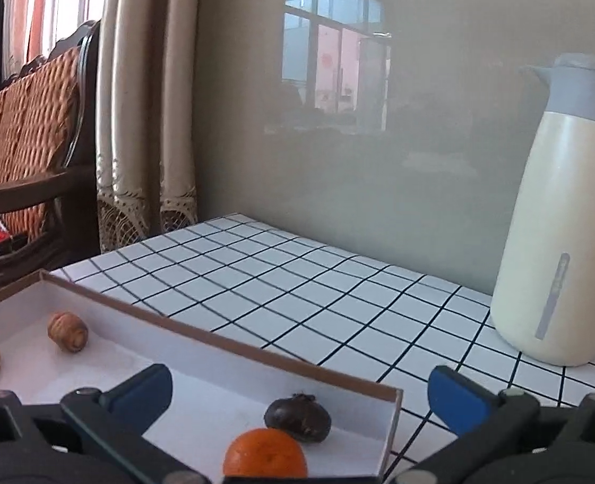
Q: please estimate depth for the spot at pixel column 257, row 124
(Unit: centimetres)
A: 61.7
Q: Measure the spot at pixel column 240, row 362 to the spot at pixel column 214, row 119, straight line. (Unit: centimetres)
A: 53.3
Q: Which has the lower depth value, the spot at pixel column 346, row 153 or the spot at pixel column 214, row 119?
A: spot at pixel column 346, row 153
